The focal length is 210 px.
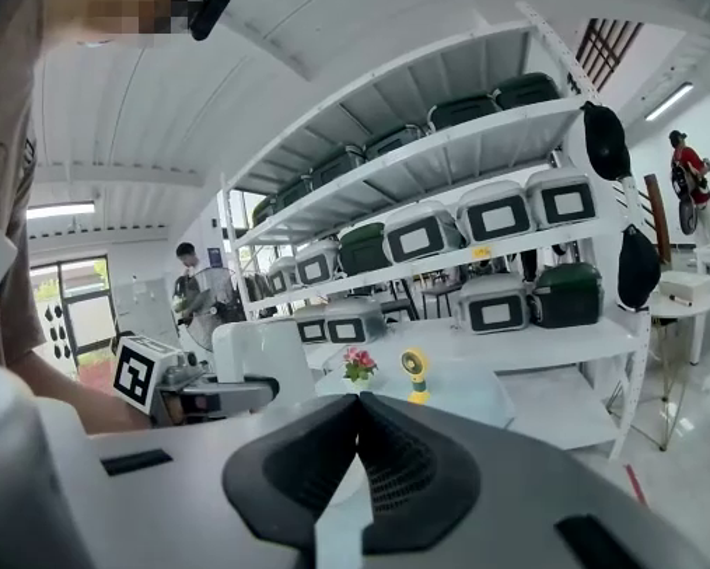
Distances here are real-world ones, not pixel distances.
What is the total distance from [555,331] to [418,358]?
704mm

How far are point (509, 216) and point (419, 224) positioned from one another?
0.374 metres

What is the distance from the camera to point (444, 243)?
814mm

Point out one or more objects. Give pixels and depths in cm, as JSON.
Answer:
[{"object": "kettle", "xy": [252, 349], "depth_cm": 27.8}]

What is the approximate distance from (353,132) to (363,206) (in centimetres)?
46.8

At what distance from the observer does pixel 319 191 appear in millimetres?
912

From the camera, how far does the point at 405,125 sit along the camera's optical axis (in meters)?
0.802

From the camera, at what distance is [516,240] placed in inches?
22.67

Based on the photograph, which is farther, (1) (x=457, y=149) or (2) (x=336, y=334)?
(2) (x=336, y=334)

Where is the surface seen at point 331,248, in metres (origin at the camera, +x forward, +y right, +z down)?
(1.164, -0.133, -0.199)

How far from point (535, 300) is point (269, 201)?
1.610 metres

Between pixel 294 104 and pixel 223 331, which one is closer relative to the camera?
pixel 223 331

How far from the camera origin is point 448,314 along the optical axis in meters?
2.427

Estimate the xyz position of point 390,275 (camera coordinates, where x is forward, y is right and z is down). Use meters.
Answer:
(0.827, 0.138, -0.036)

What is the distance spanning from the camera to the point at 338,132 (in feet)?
3.637

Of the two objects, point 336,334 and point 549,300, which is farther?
point 336,334

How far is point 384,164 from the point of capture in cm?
74.9

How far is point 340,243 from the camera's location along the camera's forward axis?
1129mm
